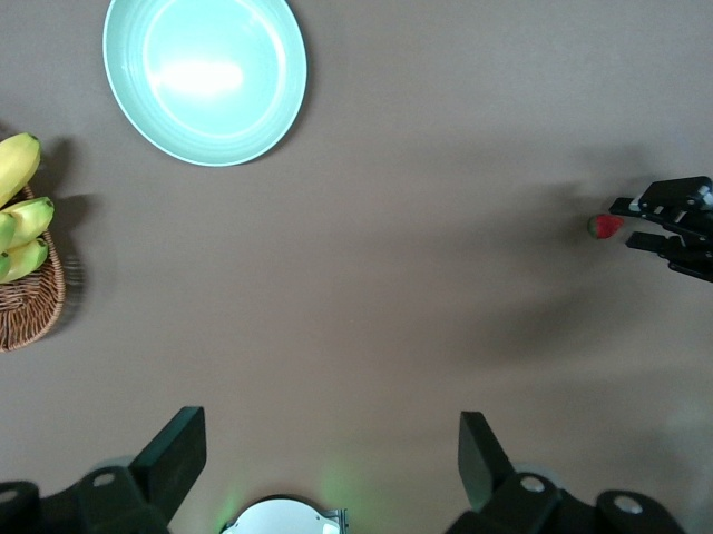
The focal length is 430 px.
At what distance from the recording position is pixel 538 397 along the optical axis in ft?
2.090

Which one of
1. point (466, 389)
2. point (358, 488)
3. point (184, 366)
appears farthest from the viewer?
point (358, 488)

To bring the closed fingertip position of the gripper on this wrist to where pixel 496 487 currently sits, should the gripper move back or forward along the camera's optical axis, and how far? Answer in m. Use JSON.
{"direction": "back", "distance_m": 0.053}

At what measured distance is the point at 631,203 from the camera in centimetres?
49.7

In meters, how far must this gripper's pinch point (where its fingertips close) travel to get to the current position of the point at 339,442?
0.512

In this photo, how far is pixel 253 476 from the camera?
65.0 cm

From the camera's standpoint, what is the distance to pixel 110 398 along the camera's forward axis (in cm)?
58.5

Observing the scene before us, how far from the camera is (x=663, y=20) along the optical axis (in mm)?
472

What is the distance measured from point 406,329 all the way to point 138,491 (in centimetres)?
49.2

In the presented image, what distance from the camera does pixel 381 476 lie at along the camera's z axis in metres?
0.669

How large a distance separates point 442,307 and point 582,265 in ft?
0.631

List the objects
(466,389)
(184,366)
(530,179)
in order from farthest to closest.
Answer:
(466,389), (184,366), (530,179)

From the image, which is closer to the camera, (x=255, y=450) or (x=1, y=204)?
(x=1, y=204)

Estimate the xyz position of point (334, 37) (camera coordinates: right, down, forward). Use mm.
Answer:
(-27, -247, 452)

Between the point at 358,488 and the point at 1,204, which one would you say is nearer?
the point at 1,204

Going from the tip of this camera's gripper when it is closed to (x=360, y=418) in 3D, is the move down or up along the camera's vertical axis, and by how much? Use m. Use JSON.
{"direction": "down", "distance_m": 0.152}

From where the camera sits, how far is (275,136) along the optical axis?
18.23 inches

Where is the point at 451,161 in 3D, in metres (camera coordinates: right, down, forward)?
(0.108, -0.129, 0.507)

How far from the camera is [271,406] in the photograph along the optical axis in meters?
0.608

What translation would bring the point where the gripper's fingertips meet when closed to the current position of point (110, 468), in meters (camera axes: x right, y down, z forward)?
(-0.054, -0.011, -0.054)

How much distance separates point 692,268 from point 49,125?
0.694 m

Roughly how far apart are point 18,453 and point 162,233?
402mm

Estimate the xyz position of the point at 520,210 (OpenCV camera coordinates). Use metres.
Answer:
(0.200, -0.076, 0.535)

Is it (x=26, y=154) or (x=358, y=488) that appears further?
(x=358, y=488)

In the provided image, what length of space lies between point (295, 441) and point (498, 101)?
0.529 m

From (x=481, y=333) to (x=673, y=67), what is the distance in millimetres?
385

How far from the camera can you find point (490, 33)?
0.462 meters
